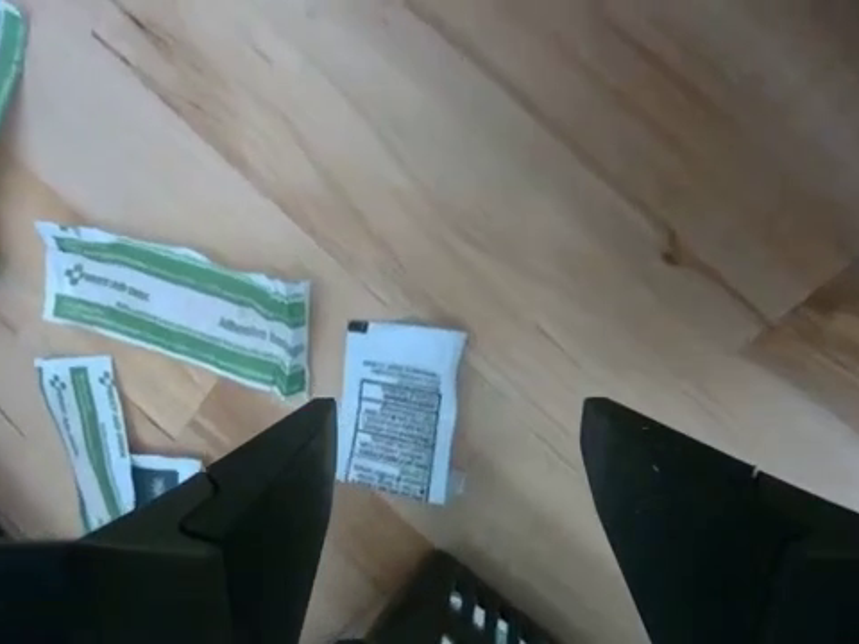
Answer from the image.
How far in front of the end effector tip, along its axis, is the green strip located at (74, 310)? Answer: 6.2 centimeters.
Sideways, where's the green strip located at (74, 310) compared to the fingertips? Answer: Left by 10.8 centimeters.
